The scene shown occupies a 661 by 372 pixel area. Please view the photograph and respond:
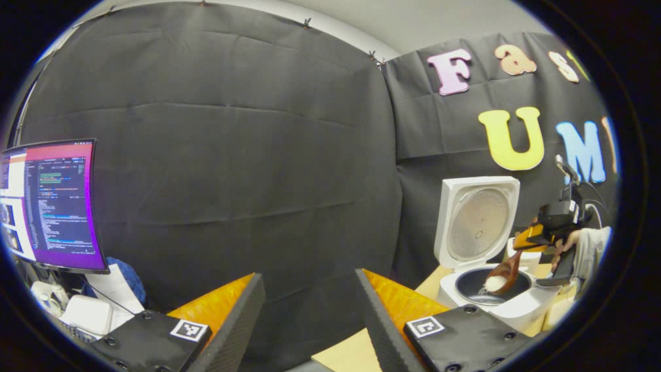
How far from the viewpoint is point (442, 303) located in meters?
0.38

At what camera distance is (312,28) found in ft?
2.95

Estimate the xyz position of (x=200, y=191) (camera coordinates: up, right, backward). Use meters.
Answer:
(-0.021, -0.388, -0.535)

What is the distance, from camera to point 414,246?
1.08 meters

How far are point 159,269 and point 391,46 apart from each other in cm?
386.7

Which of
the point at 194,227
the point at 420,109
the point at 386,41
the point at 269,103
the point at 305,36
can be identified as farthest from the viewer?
the point at 386,41

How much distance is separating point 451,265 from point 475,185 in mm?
256

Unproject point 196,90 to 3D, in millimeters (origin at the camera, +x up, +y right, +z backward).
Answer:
(363, -428, -512)

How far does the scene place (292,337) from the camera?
0.72 metres

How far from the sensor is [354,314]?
3.157 ft

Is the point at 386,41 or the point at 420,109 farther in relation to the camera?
the point at 386,41

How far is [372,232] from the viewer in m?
1.06

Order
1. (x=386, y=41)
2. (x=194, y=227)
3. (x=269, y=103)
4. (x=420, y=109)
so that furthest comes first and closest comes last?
(x=386, y=41) → (x=420, y=109) → (x=269, y=103) → (x=194, y=227)

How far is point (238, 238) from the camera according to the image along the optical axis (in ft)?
2.02

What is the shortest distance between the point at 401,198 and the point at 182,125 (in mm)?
1178

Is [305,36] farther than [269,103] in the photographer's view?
Yes

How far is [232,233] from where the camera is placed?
602mm

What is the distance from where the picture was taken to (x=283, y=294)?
715mm

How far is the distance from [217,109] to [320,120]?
17.35 inches

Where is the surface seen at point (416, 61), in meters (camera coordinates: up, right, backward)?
(0.945, 0.621, -1.089)

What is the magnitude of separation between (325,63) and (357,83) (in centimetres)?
24.6

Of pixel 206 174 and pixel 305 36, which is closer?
pixel 206 174

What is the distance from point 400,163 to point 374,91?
0.54 m
